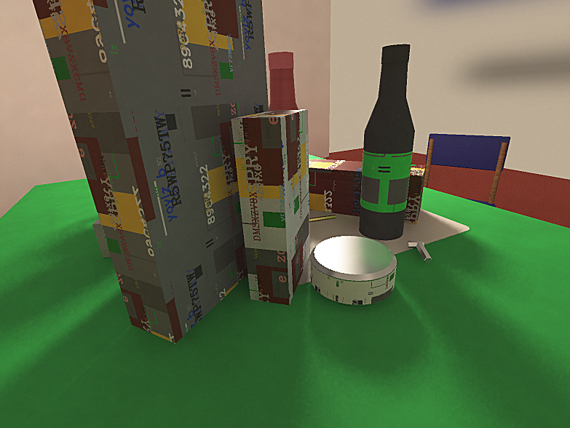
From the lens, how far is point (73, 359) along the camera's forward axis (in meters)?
0.234

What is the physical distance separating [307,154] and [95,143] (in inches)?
7.60

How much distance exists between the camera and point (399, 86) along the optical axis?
337 mm

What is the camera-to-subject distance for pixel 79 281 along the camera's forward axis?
0.337 meters

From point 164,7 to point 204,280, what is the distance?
0.207 m

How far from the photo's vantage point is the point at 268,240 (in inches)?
10.22

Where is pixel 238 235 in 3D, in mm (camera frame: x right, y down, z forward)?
(-48, 22, 304)

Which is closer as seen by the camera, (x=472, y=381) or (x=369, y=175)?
(x=472, y=381)

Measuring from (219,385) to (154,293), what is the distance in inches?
3.28

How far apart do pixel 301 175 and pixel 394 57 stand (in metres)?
0.174

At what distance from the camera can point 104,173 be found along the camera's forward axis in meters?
0.203

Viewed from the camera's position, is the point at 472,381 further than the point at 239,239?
No

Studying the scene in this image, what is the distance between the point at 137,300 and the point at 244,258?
111 mm

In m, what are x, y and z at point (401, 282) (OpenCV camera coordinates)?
(0.121, 0.072, 0.307)

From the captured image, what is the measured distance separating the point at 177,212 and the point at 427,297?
24.1 centimetres

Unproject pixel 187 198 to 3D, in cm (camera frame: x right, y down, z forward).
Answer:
(-7.7, -1.2, 23.4)

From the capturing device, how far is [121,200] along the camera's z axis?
20.6 cm

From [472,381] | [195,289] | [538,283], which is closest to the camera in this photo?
[472,381]

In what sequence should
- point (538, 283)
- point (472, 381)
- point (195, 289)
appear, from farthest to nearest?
1. point (538, 283)
2. point (195, 289)
3. point (472, 381)

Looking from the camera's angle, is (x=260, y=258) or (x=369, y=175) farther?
(x=369, y=175)

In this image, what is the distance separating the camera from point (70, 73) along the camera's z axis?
0.183 metres

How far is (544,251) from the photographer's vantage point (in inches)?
13.82

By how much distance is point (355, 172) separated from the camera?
449 mm
